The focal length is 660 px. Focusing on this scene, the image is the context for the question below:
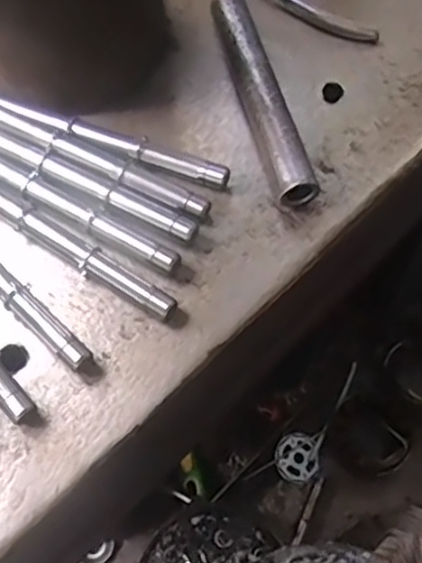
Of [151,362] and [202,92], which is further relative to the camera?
[202,92]

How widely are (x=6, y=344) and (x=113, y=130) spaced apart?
12.4 centimetres

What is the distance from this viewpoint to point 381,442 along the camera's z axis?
684mm

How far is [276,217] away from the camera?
34.0 centimetres

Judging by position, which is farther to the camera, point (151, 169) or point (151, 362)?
point (151, 169)

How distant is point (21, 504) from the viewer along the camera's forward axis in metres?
0.281

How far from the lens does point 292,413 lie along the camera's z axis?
726 millimetres

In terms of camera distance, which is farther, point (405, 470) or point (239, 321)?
point (405, 470)

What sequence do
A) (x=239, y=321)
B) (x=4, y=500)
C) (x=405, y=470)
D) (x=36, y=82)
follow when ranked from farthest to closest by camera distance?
(x=405, y=470)
(x=36, y=82)
(x=239, y=321)
(x=4, y=500)

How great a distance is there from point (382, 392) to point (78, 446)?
1.600 feet

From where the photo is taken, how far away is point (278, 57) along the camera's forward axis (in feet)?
1.276

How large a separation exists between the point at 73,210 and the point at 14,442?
4.43 inches

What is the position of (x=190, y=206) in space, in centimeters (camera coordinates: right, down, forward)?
(-1.0, -3.8, 33.2)

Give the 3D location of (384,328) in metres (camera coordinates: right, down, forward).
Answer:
(0.201, 0.055, 0.763)

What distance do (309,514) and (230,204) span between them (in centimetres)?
45.0

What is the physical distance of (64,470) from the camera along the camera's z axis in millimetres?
285

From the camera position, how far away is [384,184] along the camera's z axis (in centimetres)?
34.5

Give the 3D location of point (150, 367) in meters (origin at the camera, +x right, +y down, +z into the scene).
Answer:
(-0.028, 0.040, 0.307)

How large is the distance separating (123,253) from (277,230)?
78mm

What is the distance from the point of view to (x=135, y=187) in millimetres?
334

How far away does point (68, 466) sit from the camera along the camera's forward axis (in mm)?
286

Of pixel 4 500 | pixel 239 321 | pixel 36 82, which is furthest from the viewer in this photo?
pixel 36 82

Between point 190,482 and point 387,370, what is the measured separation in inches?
9.64
